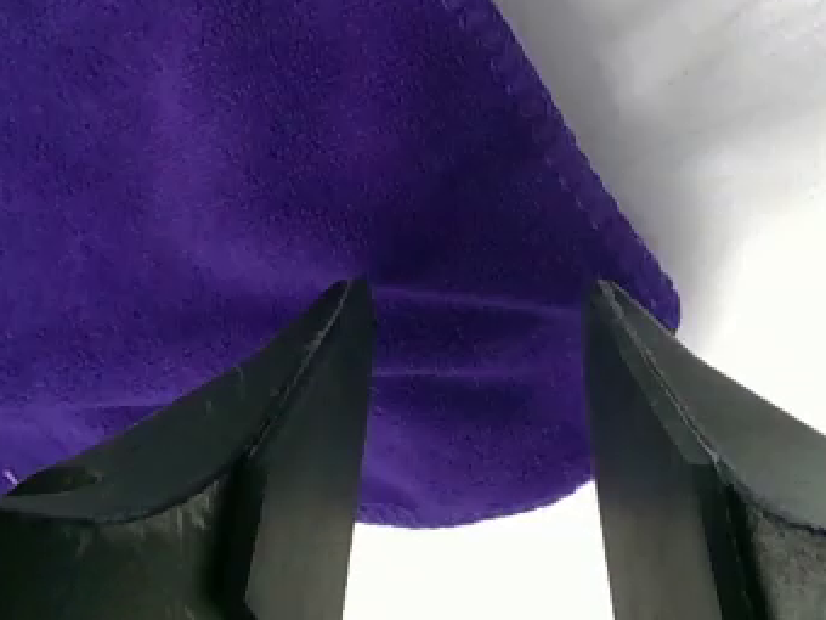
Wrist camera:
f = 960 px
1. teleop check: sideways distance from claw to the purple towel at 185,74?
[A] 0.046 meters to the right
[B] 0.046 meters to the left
[B] 0.046 meters to the left
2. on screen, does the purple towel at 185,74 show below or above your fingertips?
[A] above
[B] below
[A] above
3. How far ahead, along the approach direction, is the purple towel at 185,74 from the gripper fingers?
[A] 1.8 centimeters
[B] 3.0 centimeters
[B] 3.0 centimeters
